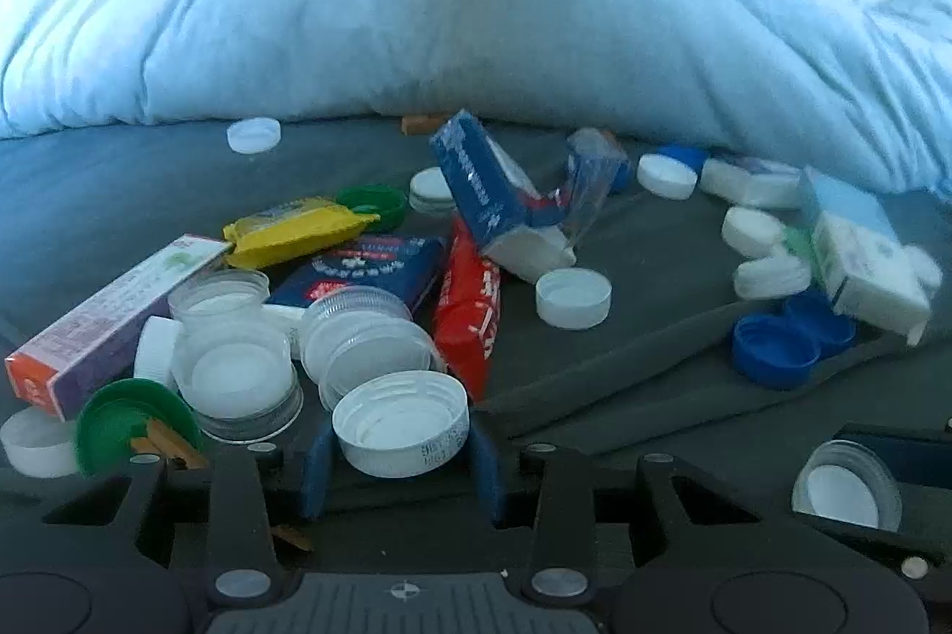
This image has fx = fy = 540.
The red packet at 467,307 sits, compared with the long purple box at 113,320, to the right in the photo.
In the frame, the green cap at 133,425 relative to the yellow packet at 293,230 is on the left.
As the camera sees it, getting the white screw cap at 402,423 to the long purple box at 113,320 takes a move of 10.8 cm to the left, 2.4 cm up and 4.3 cm forward.
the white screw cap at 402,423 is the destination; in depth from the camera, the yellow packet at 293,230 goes closer
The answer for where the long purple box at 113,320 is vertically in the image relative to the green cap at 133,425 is up.
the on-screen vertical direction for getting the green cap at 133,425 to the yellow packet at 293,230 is up
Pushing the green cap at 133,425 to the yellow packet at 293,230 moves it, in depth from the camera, farther
